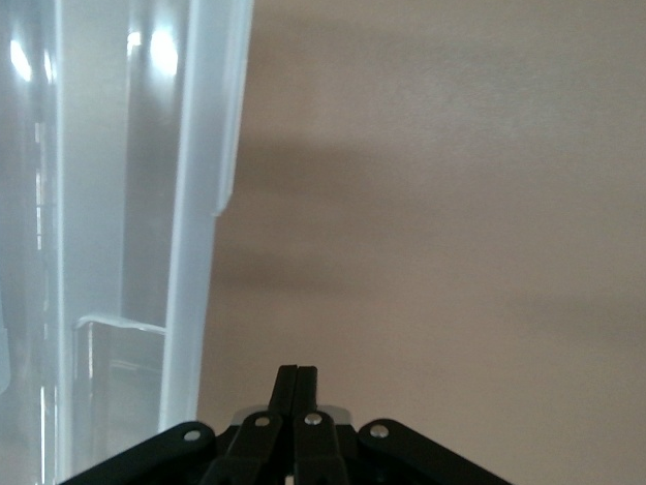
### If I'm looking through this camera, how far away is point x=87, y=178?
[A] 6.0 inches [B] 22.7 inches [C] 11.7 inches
[C] 11.7 inches

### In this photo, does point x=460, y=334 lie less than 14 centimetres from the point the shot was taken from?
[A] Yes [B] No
[B] No

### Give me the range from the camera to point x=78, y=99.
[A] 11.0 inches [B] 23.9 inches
[A] 11.0 inches

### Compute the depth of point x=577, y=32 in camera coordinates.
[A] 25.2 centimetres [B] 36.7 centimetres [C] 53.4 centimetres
[A] 25.2 centimetres

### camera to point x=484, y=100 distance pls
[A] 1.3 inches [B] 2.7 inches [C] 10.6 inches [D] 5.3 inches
[C] 10.6 inches

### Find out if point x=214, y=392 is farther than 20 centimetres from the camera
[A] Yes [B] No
[A] Yes

